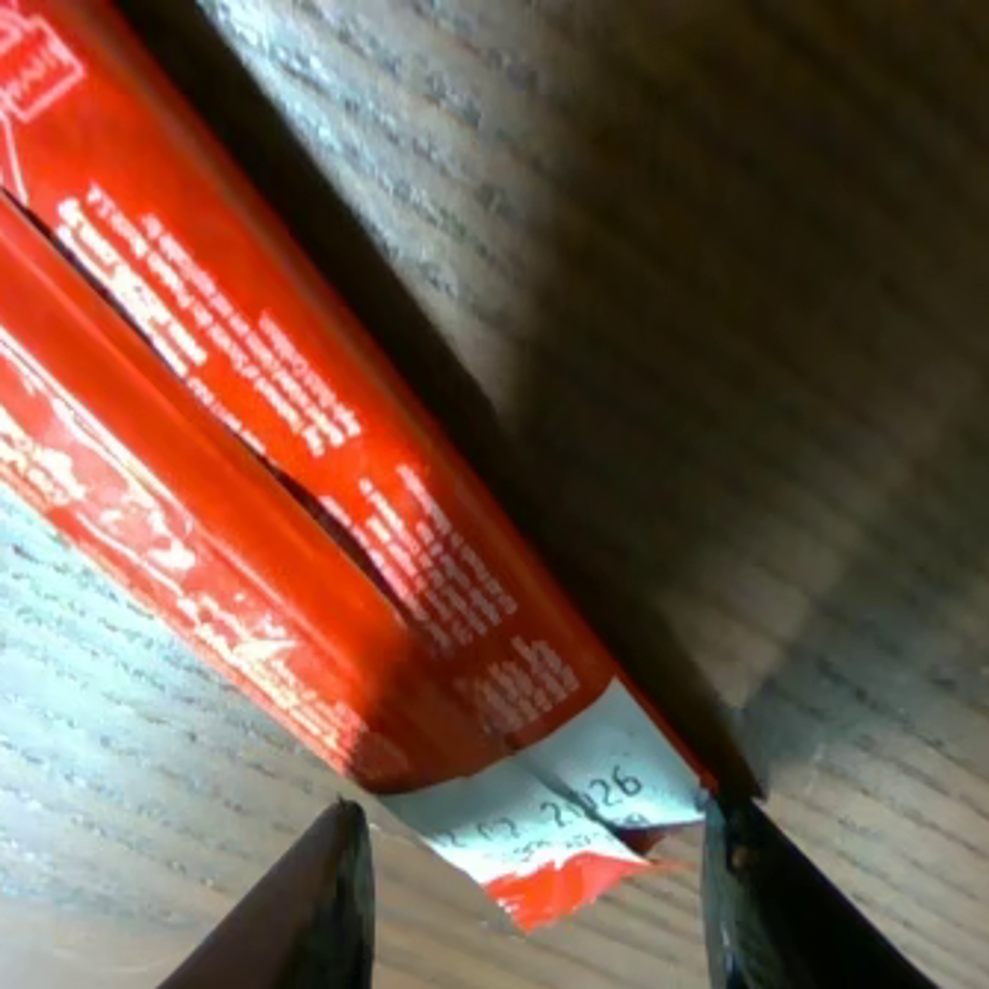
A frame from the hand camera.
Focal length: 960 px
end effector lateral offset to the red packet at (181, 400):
2.4 cm to the left.
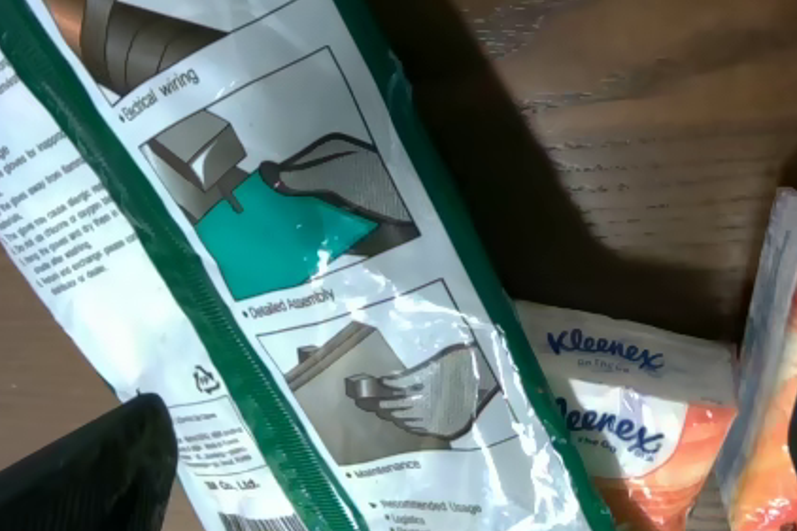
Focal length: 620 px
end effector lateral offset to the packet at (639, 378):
3.6 cm to the right.
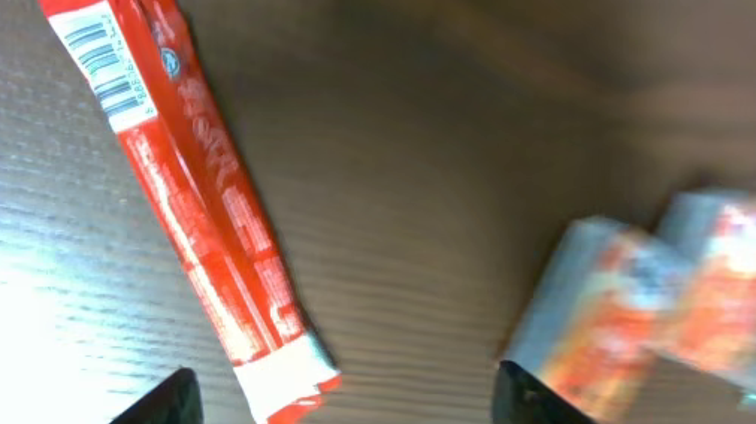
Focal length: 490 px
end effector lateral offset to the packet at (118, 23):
6.1 cm to the left.
